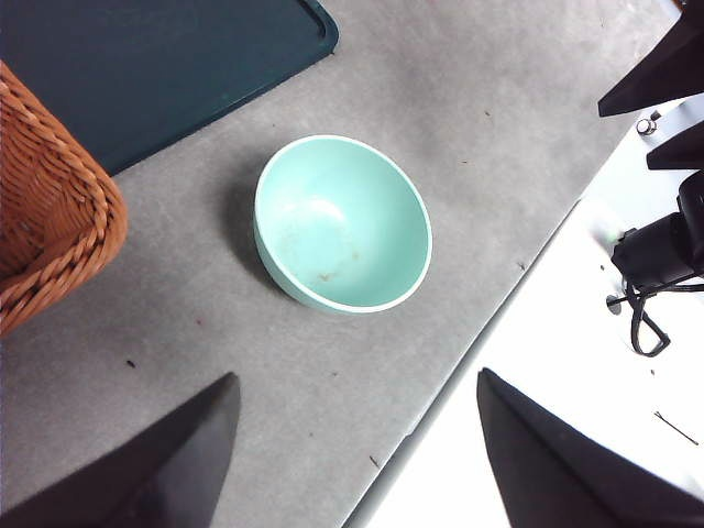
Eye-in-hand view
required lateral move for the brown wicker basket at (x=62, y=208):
Left
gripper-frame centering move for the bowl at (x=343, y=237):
1.3 cm to the left and 3.9 cm down
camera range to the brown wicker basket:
25.2 cm
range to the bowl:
36.8 cm
